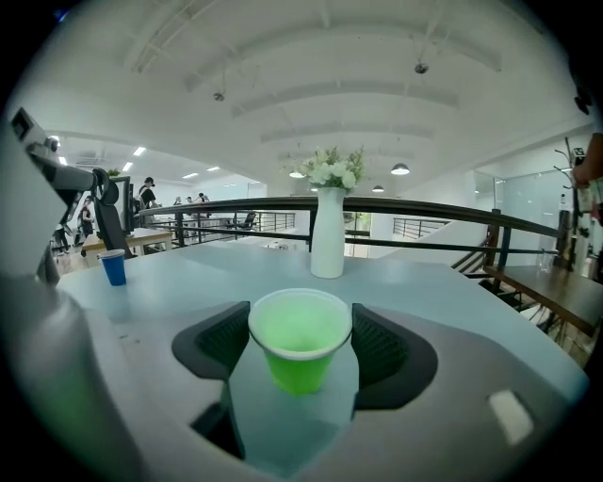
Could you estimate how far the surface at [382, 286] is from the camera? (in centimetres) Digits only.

33.4

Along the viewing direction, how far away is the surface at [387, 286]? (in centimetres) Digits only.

33.2

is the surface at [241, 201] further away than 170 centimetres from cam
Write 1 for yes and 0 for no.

0

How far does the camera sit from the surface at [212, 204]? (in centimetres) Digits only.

100.4

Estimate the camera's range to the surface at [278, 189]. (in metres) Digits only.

6.255

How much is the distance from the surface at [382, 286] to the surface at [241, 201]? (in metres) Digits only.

0.927

